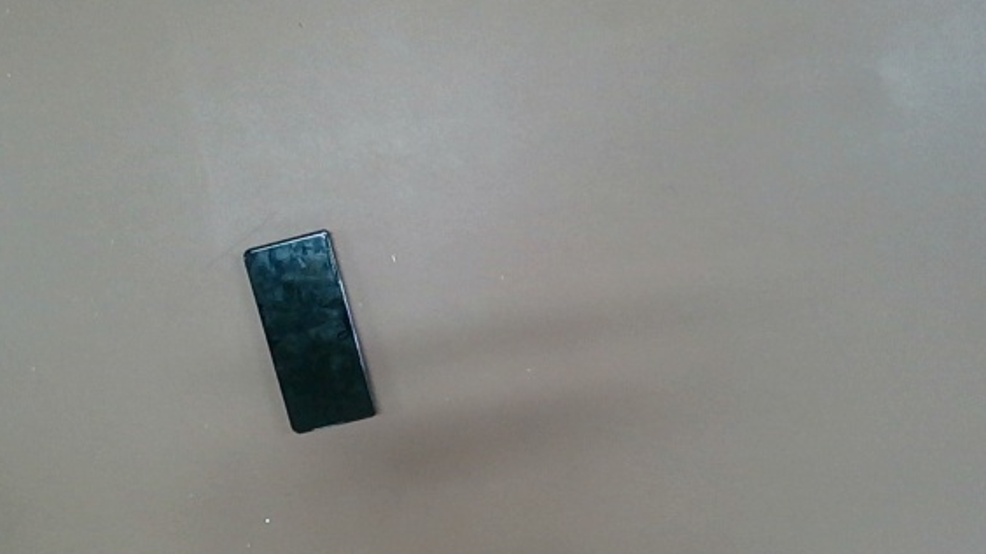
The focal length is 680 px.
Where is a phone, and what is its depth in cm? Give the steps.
Pixel: (310, 329)
Endpoints: (285, 241), (335, 424)
Size in the image = sqrt((335 - 285)^2 + (424 - 241)^2) = 190 px
Real size: about 15.5 cm
Depth = focal length * real size / size in the image = 680 * 15.5 / 190 = 55.5 cm
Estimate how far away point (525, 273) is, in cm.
55.1
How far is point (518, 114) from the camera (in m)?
0.532
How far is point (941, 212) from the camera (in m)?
0.545
